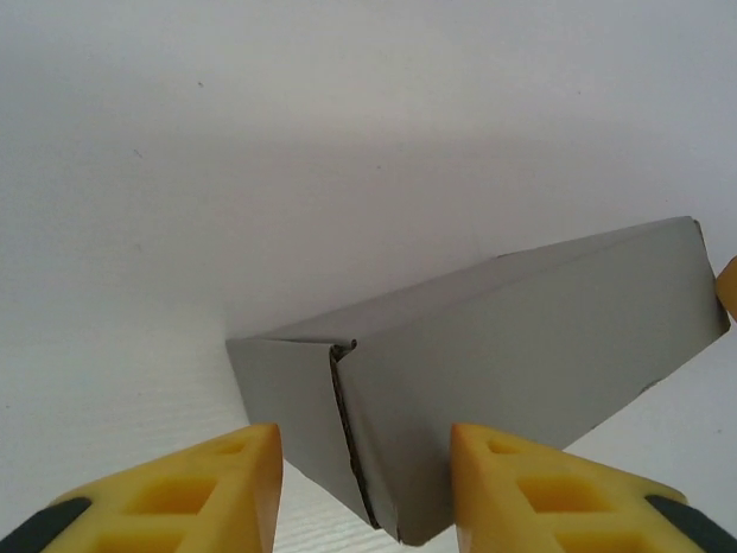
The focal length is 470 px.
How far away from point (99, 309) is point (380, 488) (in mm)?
124

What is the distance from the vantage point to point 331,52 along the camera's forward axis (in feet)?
0.71

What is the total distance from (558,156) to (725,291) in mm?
152

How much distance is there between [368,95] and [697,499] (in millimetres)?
326

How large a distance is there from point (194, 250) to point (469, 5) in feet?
0.67

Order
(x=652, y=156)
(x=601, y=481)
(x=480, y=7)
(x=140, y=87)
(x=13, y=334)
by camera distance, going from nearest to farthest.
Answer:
(x=601, y=481) → (x=13, y=334) → (x=140, y=87) → (x=480, y=7) → (x=652, y=156)

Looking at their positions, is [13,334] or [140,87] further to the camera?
[140,87]

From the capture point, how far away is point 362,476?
0.324 feet

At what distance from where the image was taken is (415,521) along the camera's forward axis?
97mm

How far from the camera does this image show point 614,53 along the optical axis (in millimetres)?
312

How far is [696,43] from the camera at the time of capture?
0.36 meters

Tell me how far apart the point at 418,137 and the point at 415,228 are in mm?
47

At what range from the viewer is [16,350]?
0.15 meters

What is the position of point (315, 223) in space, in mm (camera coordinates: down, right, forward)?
(-23, -23, 204)

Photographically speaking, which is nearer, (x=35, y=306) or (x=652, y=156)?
(x=35, y=306)

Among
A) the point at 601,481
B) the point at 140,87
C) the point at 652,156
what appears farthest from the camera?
the point at 652,156

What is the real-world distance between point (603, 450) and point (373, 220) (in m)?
0.19

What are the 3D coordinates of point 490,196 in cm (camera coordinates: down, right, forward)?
(-4.3, 6.6, 25.1)

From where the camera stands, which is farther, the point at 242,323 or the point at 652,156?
the point at 652,156

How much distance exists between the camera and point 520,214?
26.0 cm

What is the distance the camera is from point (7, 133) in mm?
156

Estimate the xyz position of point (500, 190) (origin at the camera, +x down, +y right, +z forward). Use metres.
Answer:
(-0.047, 0.072, 0.254)

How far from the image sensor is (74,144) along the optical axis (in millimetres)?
164
